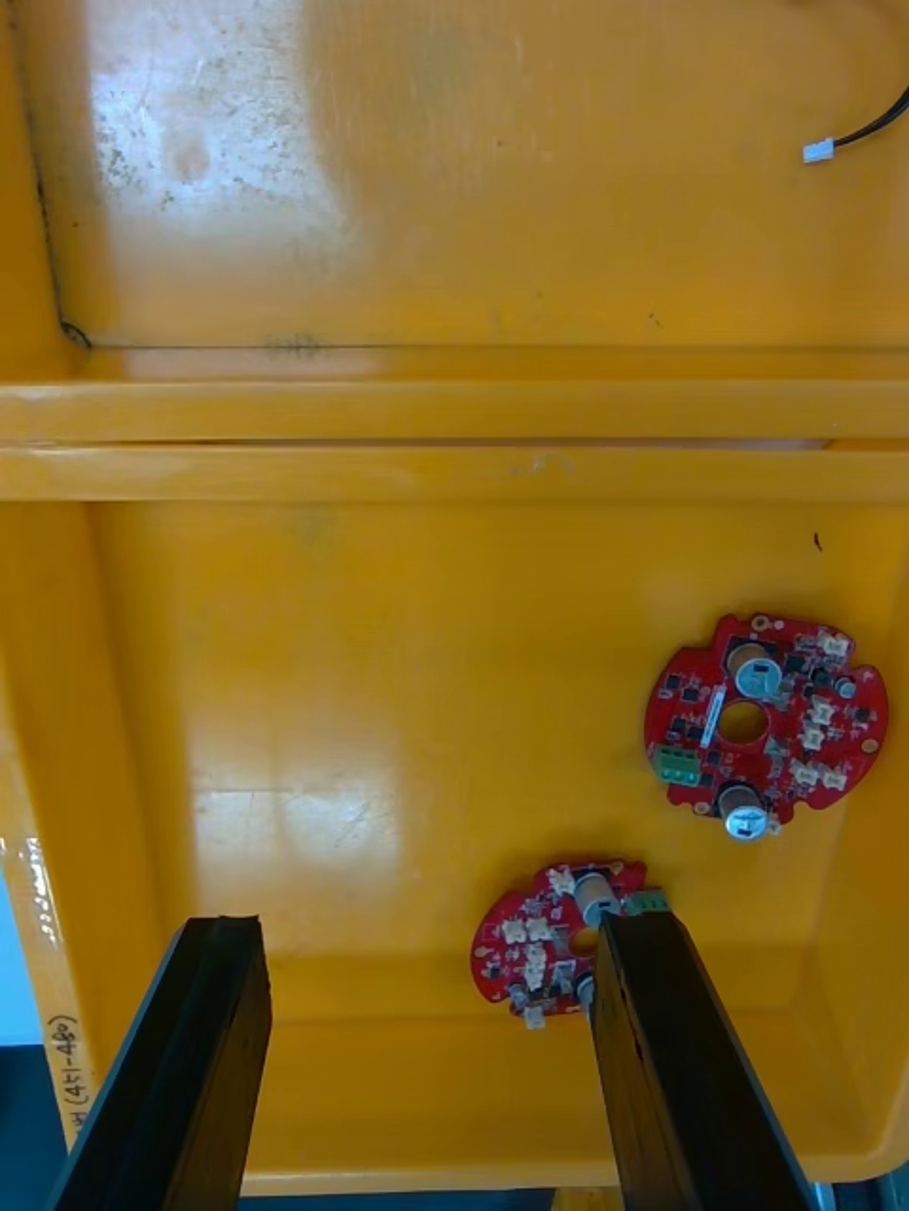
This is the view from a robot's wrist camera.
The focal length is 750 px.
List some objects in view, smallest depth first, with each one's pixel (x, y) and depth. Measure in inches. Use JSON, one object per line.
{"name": "yellow plastic tray", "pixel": [389, 390], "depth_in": 7.5}
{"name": "black cable white connector", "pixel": [822, 150], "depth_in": 9.0}
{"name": "red circuit board", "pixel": [828, 718], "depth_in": 11.3}
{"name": "red circuit board", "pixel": [523, 954], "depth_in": 12.7}

